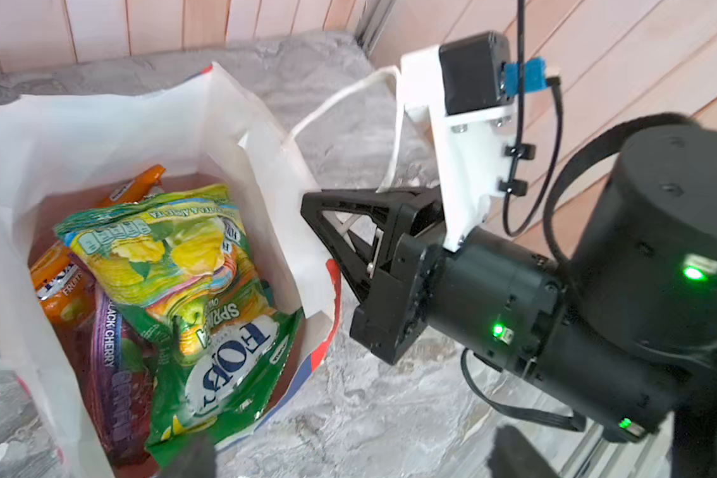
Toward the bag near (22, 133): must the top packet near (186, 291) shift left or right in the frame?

Left

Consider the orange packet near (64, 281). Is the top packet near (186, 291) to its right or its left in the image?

Right

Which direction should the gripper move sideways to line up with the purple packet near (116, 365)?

Left

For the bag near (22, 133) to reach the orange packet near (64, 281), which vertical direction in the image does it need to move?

Down

